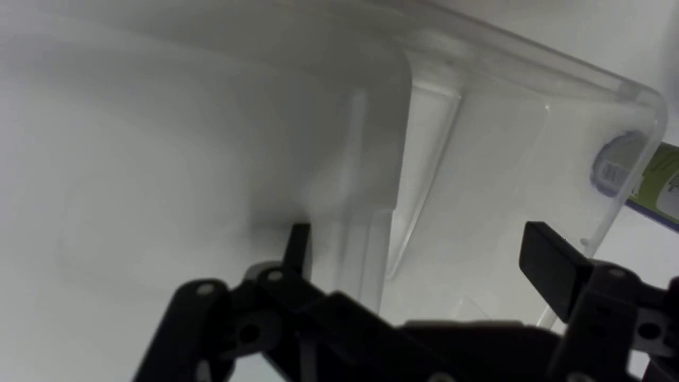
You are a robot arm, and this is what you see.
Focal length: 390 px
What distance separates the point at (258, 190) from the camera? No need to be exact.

15 centimetres

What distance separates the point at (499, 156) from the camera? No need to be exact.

28 centimetres

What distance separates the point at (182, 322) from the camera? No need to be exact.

9 centimetres

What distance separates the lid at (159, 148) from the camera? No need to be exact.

14 centimetres

